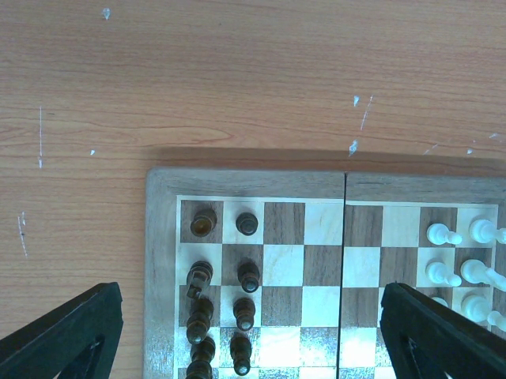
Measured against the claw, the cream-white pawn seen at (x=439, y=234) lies right.
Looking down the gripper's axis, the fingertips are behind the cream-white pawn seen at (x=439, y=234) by 12.0cm.
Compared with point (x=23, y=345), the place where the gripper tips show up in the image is higher.
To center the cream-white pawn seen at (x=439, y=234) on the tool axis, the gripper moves 13.8cm right and 5.3cm down.
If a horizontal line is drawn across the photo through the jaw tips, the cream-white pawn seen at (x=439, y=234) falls above it.
